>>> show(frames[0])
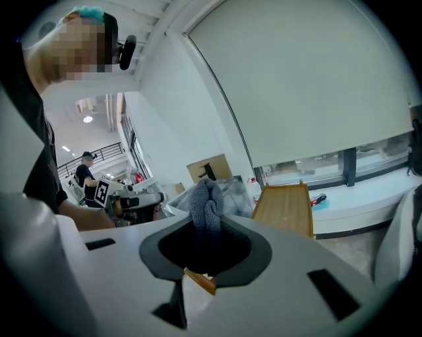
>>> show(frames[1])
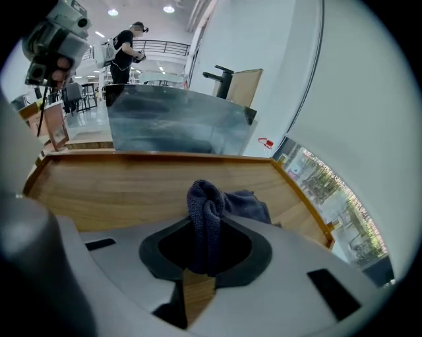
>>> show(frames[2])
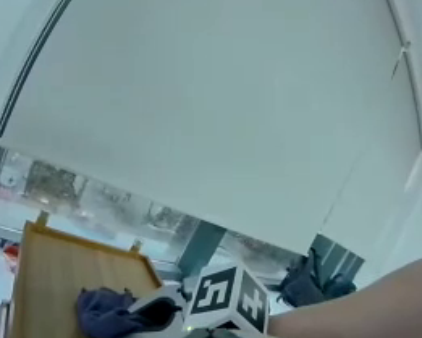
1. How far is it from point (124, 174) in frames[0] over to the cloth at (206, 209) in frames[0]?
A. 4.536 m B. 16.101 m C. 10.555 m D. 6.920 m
D
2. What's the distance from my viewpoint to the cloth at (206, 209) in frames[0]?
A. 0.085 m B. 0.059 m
A
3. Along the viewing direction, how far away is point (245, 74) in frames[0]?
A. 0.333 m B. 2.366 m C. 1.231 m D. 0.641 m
D
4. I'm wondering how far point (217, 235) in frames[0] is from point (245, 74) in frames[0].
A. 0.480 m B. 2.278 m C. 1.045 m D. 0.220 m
C
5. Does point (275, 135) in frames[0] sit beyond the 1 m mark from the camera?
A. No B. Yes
A
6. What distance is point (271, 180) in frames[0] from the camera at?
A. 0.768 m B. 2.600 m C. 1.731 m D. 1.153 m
D
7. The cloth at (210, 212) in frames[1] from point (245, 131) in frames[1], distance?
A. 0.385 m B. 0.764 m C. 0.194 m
A
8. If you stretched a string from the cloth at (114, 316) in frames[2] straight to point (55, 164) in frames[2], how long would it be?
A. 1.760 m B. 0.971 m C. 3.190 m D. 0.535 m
D
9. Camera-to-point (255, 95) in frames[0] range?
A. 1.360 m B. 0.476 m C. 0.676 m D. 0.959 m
C
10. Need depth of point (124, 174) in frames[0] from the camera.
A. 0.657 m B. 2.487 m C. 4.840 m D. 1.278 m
C
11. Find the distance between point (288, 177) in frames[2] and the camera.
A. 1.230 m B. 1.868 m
A
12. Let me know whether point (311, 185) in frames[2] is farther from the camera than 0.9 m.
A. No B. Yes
B
